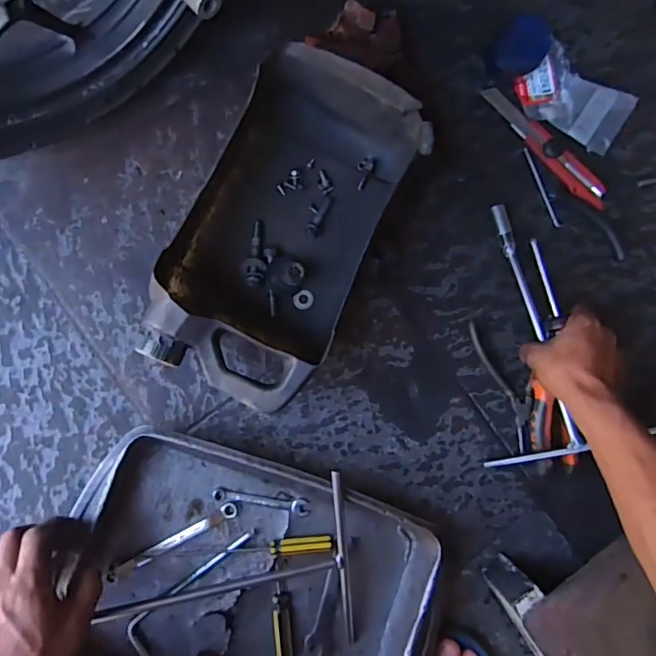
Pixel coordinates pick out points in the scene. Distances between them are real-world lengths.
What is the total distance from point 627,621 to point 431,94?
1.851 ft

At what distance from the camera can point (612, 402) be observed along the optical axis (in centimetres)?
44.3

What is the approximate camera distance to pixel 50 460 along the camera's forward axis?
20.49 inches

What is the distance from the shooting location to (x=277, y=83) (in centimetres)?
54.3

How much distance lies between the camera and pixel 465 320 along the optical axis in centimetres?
57.9

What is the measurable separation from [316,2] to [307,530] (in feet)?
1.877

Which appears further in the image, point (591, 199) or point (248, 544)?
point (591, 199)

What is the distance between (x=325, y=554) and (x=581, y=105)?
59.4cm

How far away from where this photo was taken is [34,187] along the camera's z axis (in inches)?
21.47

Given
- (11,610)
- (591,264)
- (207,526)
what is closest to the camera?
(11,610)

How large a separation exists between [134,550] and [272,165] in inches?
16.96

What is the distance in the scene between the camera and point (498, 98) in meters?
0.610

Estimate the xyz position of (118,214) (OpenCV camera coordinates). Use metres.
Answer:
(-0.225, -0.122, 0.551)

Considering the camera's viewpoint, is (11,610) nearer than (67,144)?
Yes

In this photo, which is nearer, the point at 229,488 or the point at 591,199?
the point at 229,488

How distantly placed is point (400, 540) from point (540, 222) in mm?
399

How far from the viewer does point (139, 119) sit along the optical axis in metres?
0.561

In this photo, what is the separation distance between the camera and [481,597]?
21.92 inches

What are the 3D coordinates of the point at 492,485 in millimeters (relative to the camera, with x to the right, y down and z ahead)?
(183, 176, 572)

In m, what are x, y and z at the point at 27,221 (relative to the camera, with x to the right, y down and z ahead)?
(-0.316, -0.112, 0.539)

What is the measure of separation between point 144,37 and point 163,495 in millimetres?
458

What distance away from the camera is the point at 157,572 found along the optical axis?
0.525 meters

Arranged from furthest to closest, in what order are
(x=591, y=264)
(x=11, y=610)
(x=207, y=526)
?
1. (x=591, y=264)
2. (x=207, y=526)
3. (x=11, y=610)
